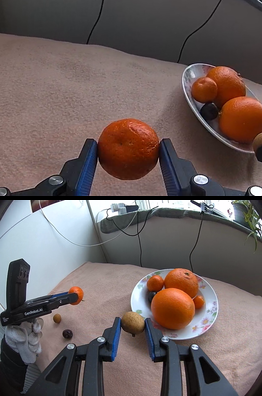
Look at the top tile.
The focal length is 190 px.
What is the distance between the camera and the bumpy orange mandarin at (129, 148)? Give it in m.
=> The z-distance from the camera to the bumpy orange mandarin at (129, 148) is 0.110 m.
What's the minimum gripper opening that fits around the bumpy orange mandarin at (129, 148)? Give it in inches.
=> The real-world width of the bumpy orange mandarin at (129, 148) is close to 1.5 in.
